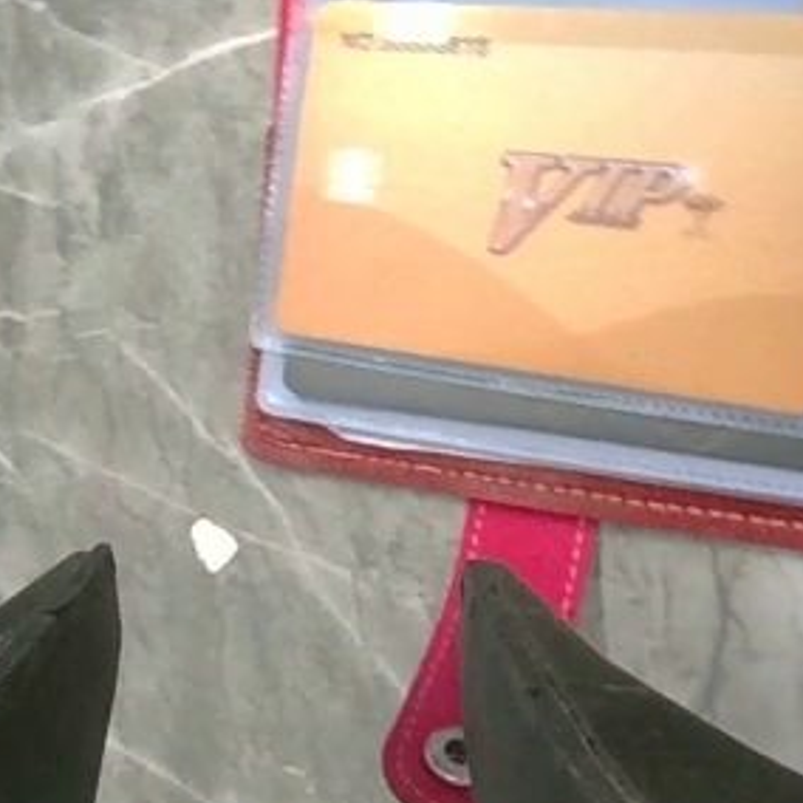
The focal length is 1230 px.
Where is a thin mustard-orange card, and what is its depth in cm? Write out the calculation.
Pixel: (575, 176)
Edge pixels: (548, 375), (600, 14)
Size in the image = √((600 - 548)² + (375 - 14)²) = 365 px
Real size ≈ 5.4 cm
Distance = focal length × real size / size in the image = 1230 × 5.4 / 365 = 18.2 cm
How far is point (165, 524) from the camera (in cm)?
23.2
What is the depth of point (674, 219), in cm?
17.8
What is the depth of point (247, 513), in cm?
22.4
